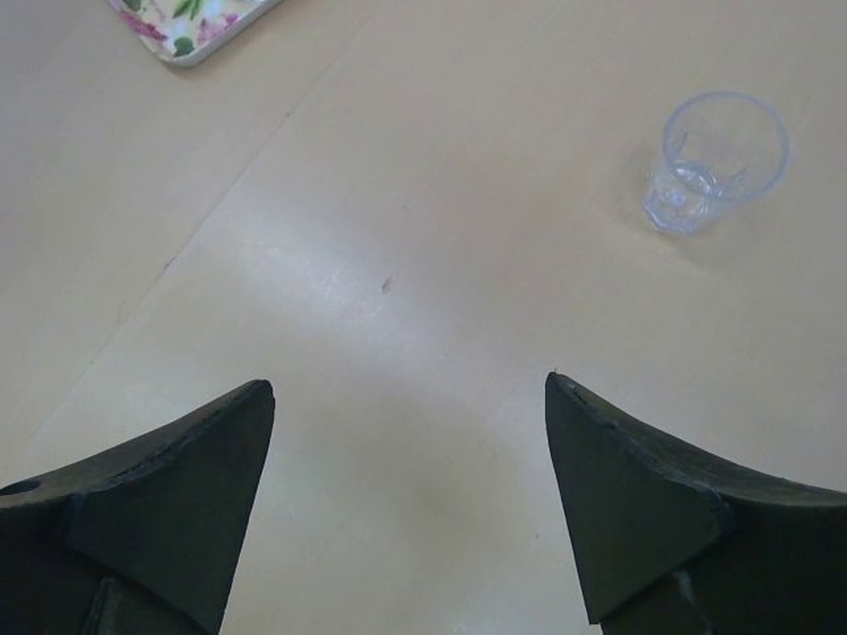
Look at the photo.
The lateral move that lines the hand up with the flowered tray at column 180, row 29 is 18.5 centimetres to the left.
From the viewpoint of this photo, the flowered tray is 40.5 centimetres away.
